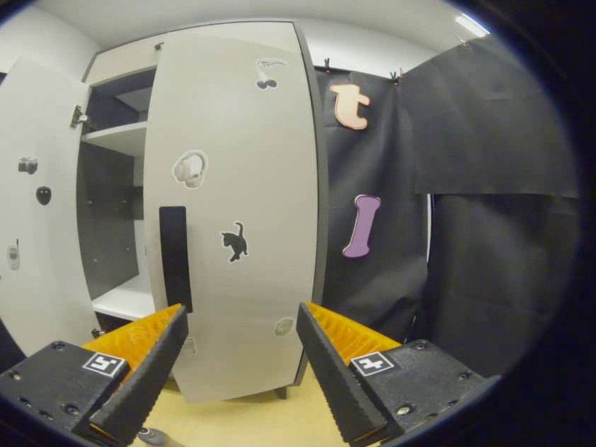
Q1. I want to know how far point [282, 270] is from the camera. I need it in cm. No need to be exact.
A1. approximately 35 cm

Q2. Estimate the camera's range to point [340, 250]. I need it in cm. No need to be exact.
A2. approximately 99 cm

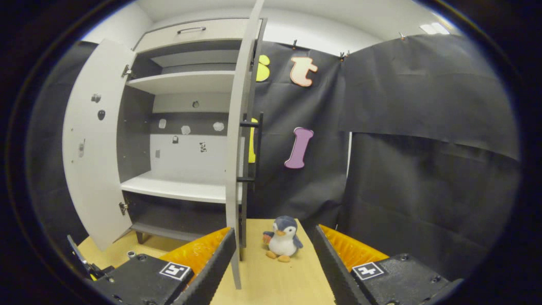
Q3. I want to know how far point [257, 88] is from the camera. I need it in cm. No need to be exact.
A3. approximately 99 cm

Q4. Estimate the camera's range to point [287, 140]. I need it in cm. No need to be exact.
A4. approximately 106 cm

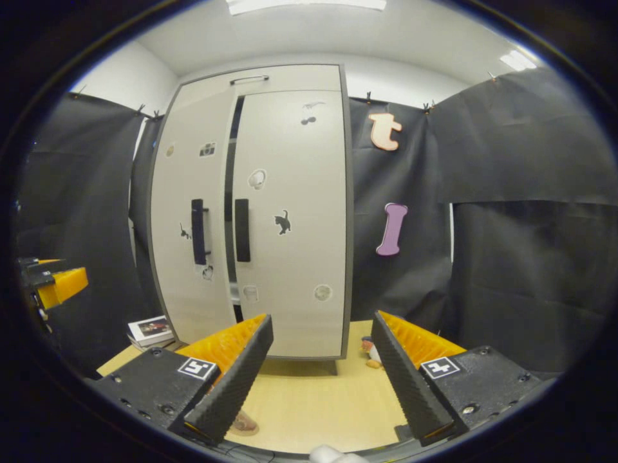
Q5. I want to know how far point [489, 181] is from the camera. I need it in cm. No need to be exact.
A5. approximately 62 cm

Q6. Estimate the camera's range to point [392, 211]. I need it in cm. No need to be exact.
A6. approximately 101 cm

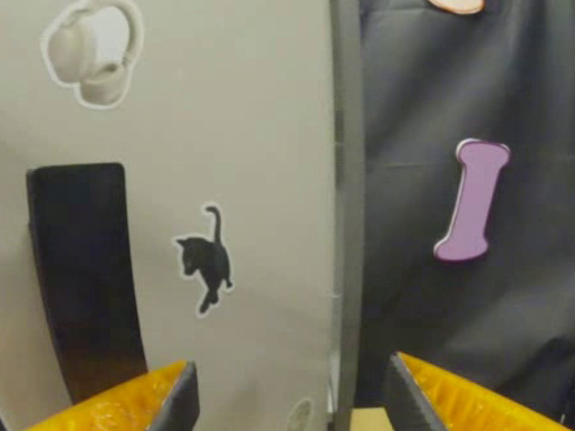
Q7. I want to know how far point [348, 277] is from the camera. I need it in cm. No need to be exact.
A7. approximately 32 cm

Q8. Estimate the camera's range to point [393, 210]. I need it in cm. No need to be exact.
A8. approximately 87 cm

